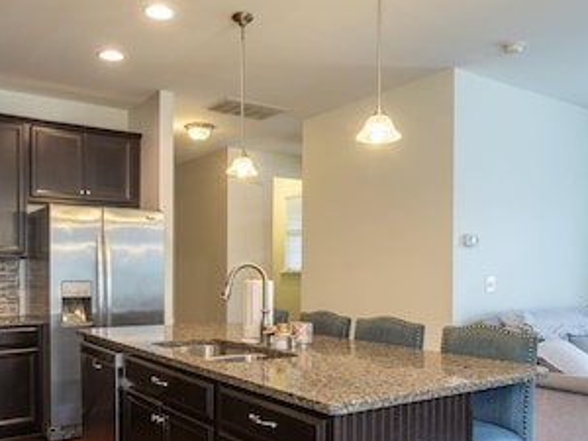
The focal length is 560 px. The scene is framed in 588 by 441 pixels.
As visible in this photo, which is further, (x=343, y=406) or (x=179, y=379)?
(x=179, y=379)

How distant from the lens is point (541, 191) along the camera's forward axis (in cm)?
504

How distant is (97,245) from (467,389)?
3201mm

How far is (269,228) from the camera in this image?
7348 millimetres

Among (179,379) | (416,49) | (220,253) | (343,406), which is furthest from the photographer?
(220,253)

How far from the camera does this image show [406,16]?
3.52m

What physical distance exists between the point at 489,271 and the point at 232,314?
352 centimetres

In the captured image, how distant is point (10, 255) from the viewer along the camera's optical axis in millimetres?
4313

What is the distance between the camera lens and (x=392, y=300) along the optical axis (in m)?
4.60

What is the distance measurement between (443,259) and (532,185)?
4.05 ft

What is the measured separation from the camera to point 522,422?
2.29 meters

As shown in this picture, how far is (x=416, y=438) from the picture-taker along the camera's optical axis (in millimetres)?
1716

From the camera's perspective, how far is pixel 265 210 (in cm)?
733

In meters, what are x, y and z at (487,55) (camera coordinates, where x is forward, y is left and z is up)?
(4.17, -1.30, 1.10)

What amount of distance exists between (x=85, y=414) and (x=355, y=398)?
2.16 m

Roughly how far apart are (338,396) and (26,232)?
12.0 feet

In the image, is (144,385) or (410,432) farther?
(144,385)

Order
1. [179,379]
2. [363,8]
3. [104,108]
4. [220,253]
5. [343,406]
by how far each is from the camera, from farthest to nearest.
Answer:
[220,253], [104,108], [363,8], [179,379], [343,406]

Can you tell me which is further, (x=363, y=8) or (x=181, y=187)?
(x=181, y=187)

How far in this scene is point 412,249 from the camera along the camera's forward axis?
14.8ft

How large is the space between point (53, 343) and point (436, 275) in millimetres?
2913

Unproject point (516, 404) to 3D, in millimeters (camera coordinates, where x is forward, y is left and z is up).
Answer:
(2324, -909, -768)

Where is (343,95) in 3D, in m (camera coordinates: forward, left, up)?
(4.96, -0.40, 1.03)
